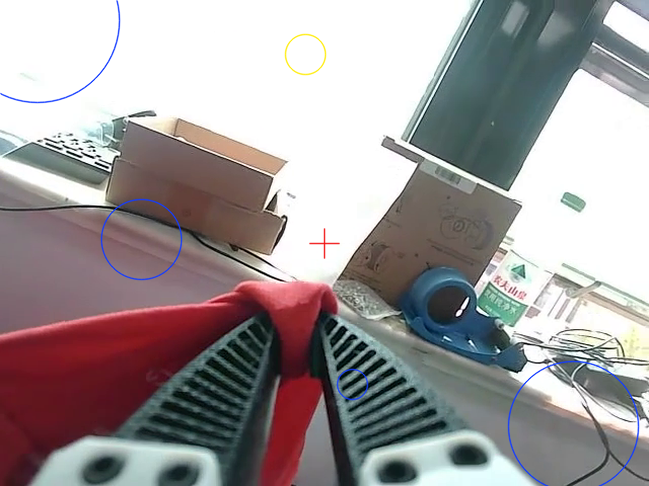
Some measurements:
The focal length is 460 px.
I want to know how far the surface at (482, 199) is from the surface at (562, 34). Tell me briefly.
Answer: Around 35.0cm, point to point.
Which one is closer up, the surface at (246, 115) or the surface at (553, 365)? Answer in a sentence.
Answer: The nearer one is the surface at (553, 365).
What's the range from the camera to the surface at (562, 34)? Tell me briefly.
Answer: 73.0cm, roughly.
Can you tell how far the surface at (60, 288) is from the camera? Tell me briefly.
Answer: Looks like 55.2cm.
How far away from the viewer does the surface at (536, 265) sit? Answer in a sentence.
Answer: It's about 67.4cm away.
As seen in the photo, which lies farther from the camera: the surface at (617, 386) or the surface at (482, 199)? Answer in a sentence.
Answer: It would be the surface at (617, 386).
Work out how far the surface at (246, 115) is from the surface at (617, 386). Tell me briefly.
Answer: roughly 77.2cm
